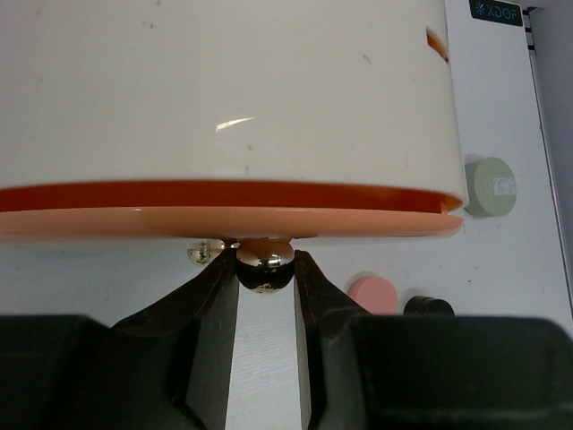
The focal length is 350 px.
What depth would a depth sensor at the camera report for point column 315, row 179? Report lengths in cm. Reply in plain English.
The estimated depth of point column 315, row 179 from the camera is 9.4 cm.

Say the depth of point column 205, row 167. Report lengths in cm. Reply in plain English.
In camera coordinates, point column 205, row 167 has a depth of 8.6 cm.

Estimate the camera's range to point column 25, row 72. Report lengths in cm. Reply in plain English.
The range from the camera to point column 25, row 72 is 9.1 cm.

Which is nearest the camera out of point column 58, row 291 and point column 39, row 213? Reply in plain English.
Of point column 58, row 291 and point column 39, row 213, nearest the camera position is point column 39, row 213.

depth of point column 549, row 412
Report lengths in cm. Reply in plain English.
The camera is separated from point column 549, row 412 by 2.8 cm.

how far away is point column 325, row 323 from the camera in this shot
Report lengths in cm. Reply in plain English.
The camera is separated from point column 325, row 323 by 7.1 cm.

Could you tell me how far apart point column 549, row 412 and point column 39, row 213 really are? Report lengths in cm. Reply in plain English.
The direct distance between point column 549, row 412 and point column 39, row 213 works out to 10.4 cm.

